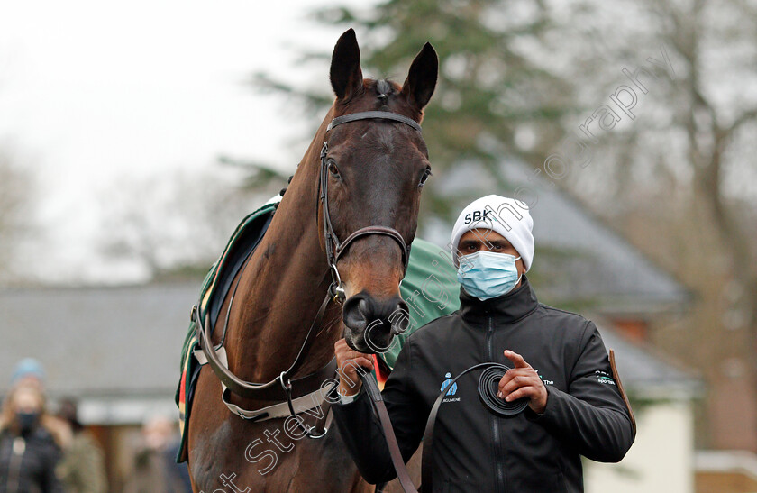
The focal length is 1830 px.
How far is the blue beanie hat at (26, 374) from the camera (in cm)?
1339.1
